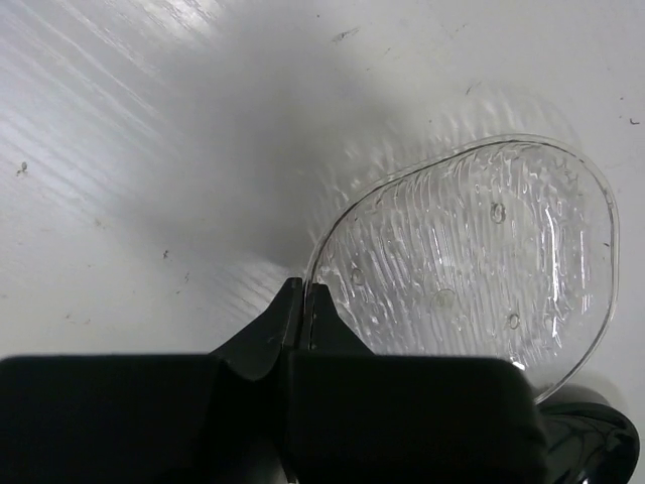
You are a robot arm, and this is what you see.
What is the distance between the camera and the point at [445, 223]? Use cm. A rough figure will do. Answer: approximately 16 cm
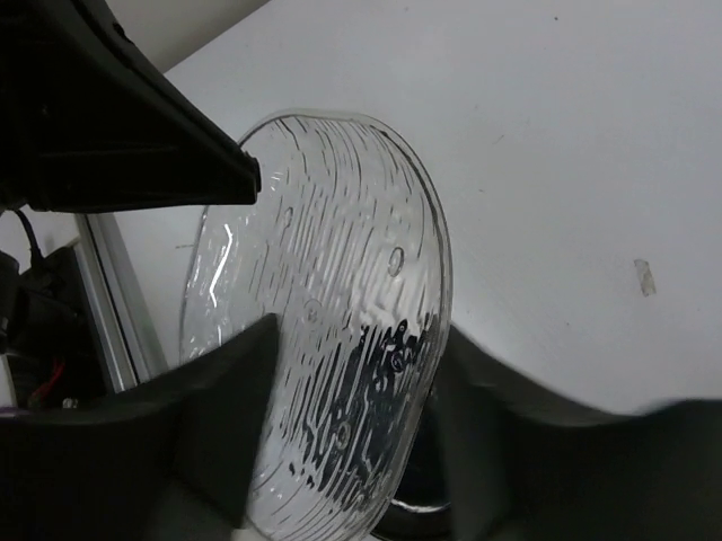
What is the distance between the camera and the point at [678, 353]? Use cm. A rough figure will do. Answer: approximately 31 cm
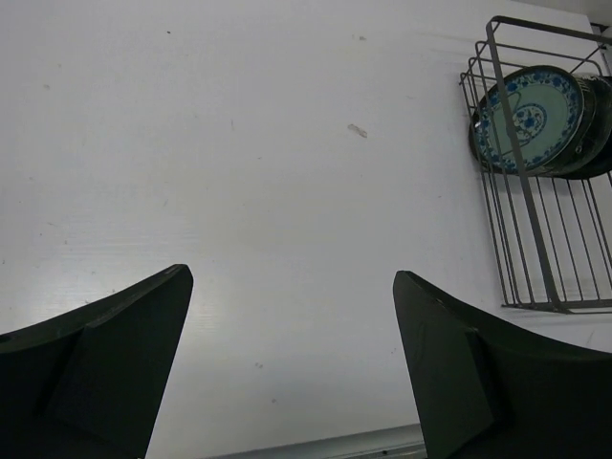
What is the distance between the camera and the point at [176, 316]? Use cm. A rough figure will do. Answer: approximately 14 cm
